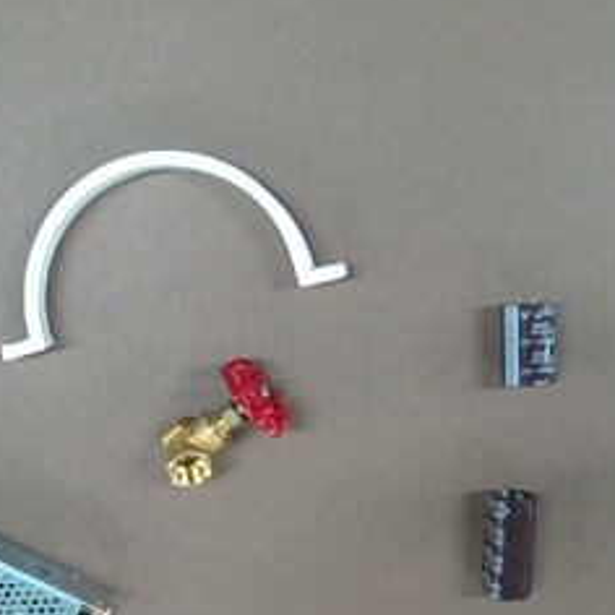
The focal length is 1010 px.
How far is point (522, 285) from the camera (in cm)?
58.9
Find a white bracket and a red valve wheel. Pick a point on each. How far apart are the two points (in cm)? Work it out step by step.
White bracket: at (149, 162), depth ≈ 55.4 cm
Red valve wheel: at (248, 384), depth ≈ 55.8 cm
Difference across the image ≈ 13.3 cm
Depth difference = 55.8 − 55.4 = 0.4 cm
Straight-line distance = √(difference across the image² + depth difference²) = √(13.3² + 0.4²) = 13.3 cm
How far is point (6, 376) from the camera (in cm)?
59.3
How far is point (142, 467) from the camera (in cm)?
60.4
